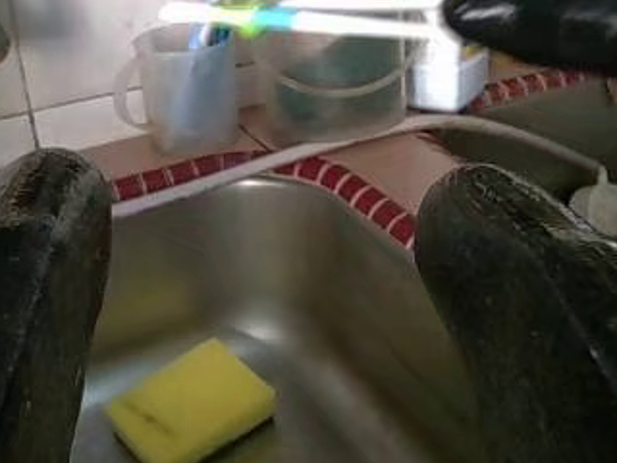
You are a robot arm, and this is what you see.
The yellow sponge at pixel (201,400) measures 6.4 cm across.
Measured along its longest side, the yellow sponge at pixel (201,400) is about 9.2 cm.
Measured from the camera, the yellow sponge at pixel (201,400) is 50.6 cm away.
